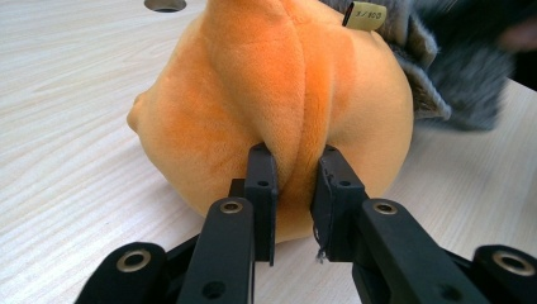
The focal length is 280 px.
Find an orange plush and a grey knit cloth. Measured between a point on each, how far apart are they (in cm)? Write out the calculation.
Orange plush: at (279, 79), depth ≈ 8.8 cm
Grey knit cloth: at (452, 77), depth ≈ 17.5 cm
Offset across the image ≈ 11.7 cm
Depth offset = 17.5 − 8.8 = 8.7 cm
Distance = √(offset across the image² + depth offset²) = √(11.7² + 8.7²) = 14.6 cm
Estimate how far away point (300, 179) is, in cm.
9.6
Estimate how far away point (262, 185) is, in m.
0.079
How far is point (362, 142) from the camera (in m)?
0.111
